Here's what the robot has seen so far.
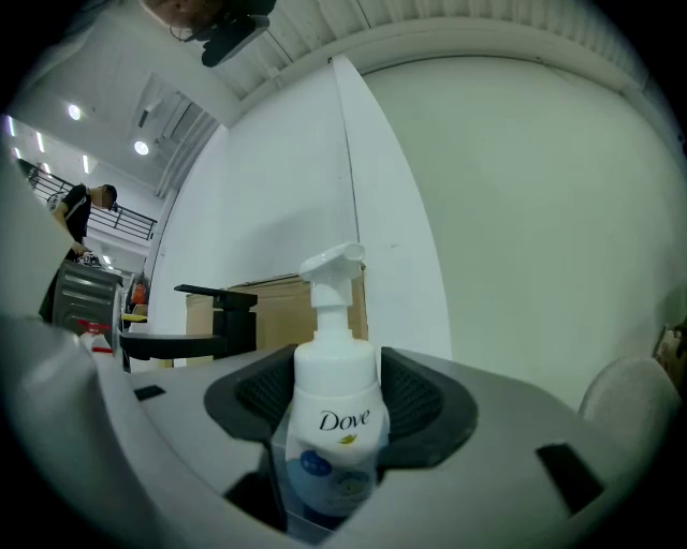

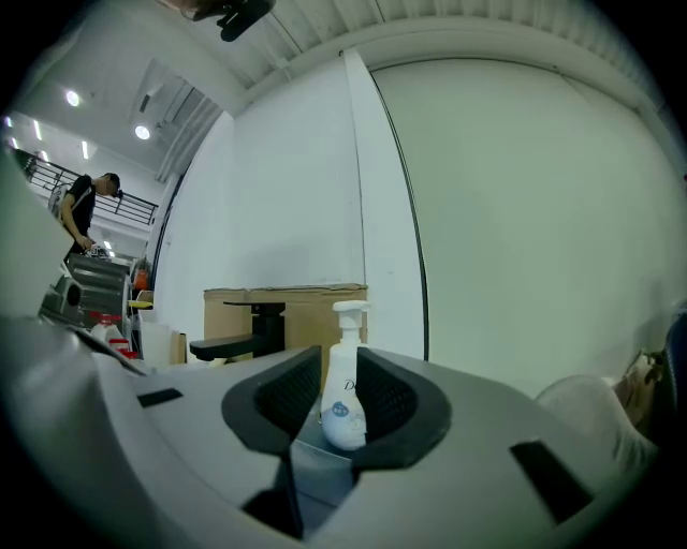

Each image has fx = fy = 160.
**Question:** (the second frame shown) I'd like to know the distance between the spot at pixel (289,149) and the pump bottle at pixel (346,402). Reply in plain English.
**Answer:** The distance separating the spot at pixel (289,149) and the pump bottle at pixel (346,402) is roughly 0.726 m.

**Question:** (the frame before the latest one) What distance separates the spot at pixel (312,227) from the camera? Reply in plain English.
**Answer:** The distance from the camera to the spot at pixel (312,227) is 0.291 m.

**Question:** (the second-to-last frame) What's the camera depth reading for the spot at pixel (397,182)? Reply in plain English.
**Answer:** The scene depth at the spot at pixel (397,182) is 0.210 m.

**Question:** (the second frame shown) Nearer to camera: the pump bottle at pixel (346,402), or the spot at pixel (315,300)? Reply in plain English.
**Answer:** Of the pump bottle at pixel (346,402) and the spot at pixel (315,300), the camera is closer to the pump bottle at pixel (346,402).

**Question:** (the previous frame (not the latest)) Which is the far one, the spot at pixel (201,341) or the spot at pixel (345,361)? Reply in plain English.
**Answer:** Looking at the spot at pixel (201,341) and the spot at pixel (345,361), the one further back is the spot at pixel (201,341).

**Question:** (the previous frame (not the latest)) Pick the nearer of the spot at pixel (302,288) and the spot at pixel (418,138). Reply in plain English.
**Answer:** Looking at the spot at pixel (302,288) and the spot at pixel (418,138), what sits nearer the lens is the spot at pixel (302,288).

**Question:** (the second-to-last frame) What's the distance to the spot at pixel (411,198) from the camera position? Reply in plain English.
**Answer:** The range from the camera to the spot at pixel (411,198) is 0.196 m.

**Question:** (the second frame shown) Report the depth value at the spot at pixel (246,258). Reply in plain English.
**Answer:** Looking through the camera, the spot at pixel (246,258) is about 0.473 m away.

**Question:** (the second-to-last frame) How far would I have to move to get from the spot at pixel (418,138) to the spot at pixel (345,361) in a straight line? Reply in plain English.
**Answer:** Measured in 3D, the distance from the spot at pixel (418,138) to the spot at pixel (345,361) is 0.604 m.

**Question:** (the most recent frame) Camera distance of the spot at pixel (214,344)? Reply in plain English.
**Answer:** Seen from the camera, the spot at pixel (214,344) lies at a depth of 0.159 m.

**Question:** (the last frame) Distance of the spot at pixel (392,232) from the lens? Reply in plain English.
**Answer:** The spot at pixel (392,232) appears at a camera distance of 0.272 m.

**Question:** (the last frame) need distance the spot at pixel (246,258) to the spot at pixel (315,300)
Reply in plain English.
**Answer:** The distance of the spot at pixel (246,258) from the spot at pixel (315,300) is about 0.324 m.

